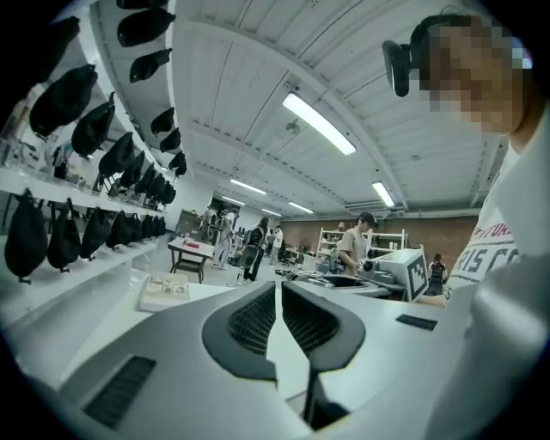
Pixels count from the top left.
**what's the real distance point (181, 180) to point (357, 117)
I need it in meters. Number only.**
5.51

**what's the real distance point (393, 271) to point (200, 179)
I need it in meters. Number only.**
5.58

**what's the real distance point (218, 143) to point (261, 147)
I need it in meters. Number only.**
1.08

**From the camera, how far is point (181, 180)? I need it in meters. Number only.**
4.20

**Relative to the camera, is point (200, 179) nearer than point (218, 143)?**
no

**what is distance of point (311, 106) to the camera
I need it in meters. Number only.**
1.14

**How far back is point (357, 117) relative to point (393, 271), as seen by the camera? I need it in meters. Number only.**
1.13

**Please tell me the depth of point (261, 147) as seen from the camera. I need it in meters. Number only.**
2.60

